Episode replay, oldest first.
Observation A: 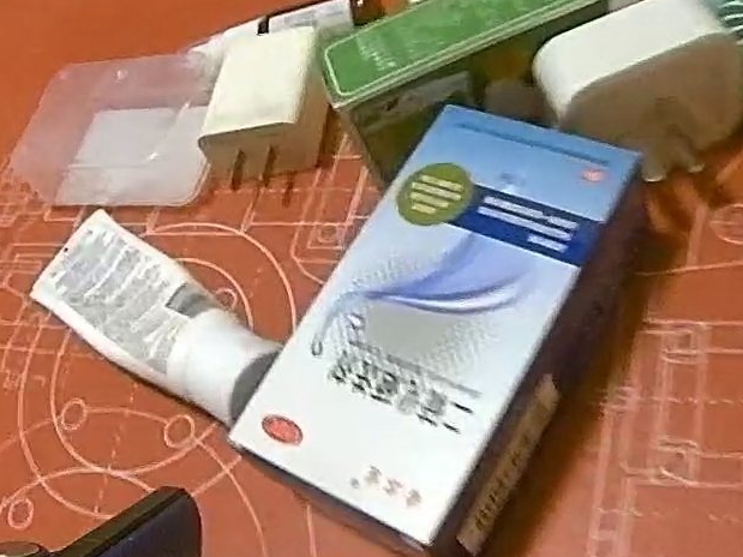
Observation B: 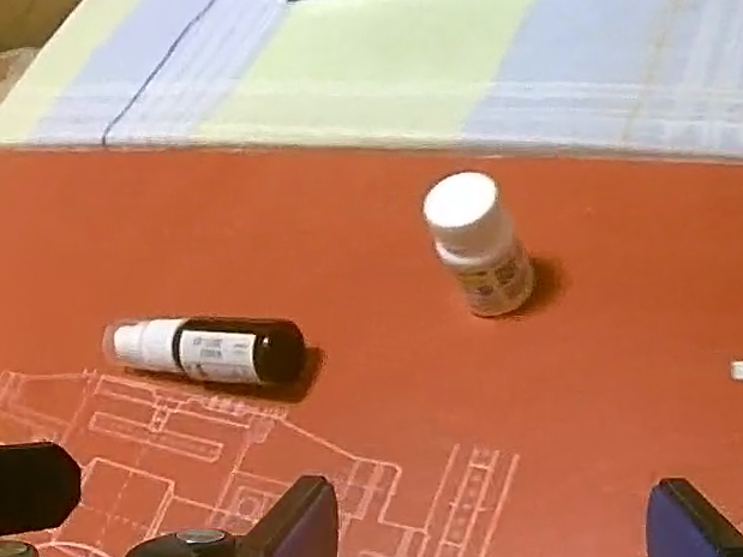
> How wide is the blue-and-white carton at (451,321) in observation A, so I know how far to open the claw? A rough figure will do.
3 inches
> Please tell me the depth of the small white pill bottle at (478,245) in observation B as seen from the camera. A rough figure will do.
11 inches
